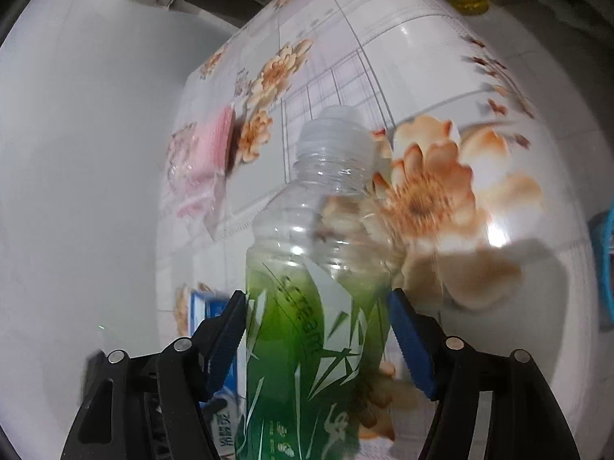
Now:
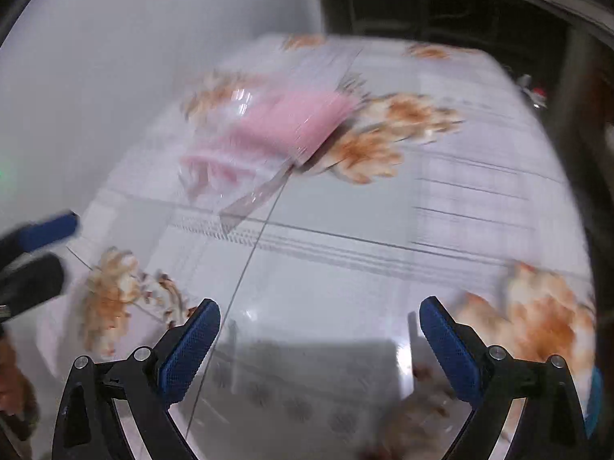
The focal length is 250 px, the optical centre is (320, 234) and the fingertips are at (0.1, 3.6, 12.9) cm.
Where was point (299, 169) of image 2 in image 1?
[227, 175]
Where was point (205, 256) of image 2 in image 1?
[211, 259]
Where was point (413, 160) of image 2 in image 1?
[279, 114]
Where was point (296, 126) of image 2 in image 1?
[207, 154]
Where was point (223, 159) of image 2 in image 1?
[188, 201]
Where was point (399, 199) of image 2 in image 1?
[275, 153]
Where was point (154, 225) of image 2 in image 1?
[187, 260]
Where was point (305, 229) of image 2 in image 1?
[240, 210]
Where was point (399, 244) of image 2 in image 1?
[280, 185]
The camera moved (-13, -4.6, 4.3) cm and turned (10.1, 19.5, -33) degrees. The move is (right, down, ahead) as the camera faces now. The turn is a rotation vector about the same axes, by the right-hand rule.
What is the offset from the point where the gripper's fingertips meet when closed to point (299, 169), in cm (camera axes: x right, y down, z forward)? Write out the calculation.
Same point in image 1: (227, 175)
Lens distortion: small
With the camera's turn undone = (227, 175) rotated by (-10.1, -19.5, 33) degrees = (170, 140)
Shift in x = 170 - 299 = -129 px
Pixels from centre = 170 - 320 = -150 px
Depth = (focal length * move right - pixels from centre * move ahead) / shift = (250 * (-13) - (-150) * 4.3) / (-129) = (-3250 - (-645)) / (-129) = -2605 / (-129) = 20.2 cm
Right of the camera = (x - centre x) * depth / focal length = (299 - 320) * 20.2 / 250 = -1.7 cm
Down from the camera = (y - centre y) * depth / focal length = (169 - 234) * 20.2 / 250 = -5.3 cm
From the fingertips = (right, down, depth) - fingertips = (-1.7, -5.3, 20.2) - (0.1, 3.6, 12.9) = (-1.8, -8.9, 7.3) cm
If I closed now, would that point be between the fingertips? no
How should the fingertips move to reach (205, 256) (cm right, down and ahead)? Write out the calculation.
Same point in image 1: (211, 259)
Lens distortion: small
With the camera's turn undone = (211, 259) rotated by (-10.1, -19.5, 33) degrees = (80, 204)
Shift in x = 80 - 205 = -125 px
Pixels from centre = 80 - 320 = -240 px
Depth = (focal length * move right - pixels from centre * move ahead) / shift = (250 * (-13) - (-240) * 4.3) / (-125) = (-3250 - (-1032)) / (-125) = -2218 / (-125) = 17.7 cm
Right of the camera ≈ -8.8 cm
Down from the camera ≈ 1.7 cm
From the fingertips = (right, down, depth) - fingertips = (-8.8, 1.7, 17.7) - (0.1, 3.6, 12.9) = (-8.9, -1.9, 4.8) cm
If I closed now, would that point be between the fingertips? no
